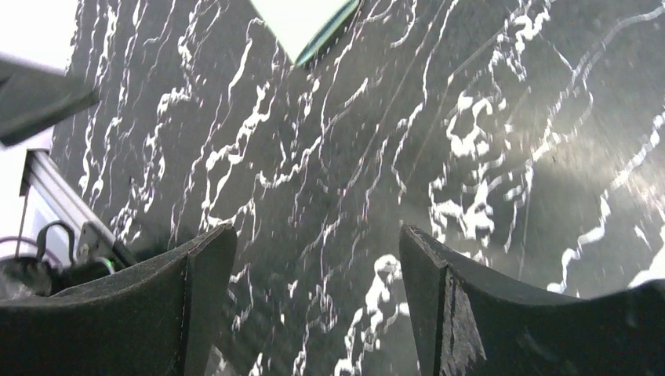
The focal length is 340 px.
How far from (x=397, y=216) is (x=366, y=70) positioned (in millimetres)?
119

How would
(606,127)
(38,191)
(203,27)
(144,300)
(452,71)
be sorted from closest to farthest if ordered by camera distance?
(144,300), (606,127), (452,71), (203,27), (38,191)

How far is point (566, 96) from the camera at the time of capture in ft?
0.674

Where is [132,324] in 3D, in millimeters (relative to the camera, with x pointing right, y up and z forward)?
(-42, -28, 71)

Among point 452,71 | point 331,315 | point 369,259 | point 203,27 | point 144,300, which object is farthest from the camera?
point 203,27

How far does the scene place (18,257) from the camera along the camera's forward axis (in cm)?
37.6

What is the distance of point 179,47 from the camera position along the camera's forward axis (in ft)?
1.249

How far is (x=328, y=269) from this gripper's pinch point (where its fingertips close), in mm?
157

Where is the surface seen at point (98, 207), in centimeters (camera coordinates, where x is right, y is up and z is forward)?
(-34.1, -2.4, 48.9)

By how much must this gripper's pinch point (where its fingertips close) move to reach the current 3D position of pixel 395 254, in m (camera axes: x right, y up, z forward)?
(0.057, -0.032, 0.117)

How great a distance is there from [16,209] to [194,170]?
487 millimetres

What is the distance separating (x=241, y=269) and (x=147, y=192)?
177mm

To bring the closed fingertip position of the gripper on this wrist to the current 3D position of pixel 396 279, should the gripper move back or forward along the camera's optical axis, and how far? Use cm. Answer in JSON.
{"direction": "forward", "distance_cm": 11.8}

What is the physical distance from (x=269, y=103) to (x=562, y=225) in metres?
0.254

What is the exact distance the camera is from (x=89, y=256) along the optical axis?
0.501 m

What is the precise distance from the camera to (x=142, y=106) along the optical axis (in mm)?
422

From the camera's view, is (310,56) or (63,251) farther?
(63,251)

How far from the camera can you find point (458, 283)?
0.081m

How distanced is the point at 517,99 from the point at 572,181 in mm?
61

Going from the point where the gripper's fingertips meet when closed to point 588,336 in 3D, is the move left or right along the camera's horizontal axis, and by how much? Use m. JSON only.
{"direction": "right", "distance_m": 0.042}

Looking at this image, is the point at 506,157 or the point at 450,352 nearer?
the point at 450,352

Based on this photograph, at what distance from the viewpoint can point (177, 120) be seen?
389mm

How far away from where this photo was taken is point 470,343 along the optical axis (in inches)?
2.93

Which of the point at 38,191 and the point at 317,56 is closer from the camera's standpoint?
the point at 317,56

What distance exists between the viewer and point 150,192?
0.423 meters

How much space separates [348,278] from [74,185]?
1.591 feet

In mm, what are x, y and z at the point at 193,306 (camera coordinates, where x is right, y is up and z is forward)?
(-42, -34, 101)
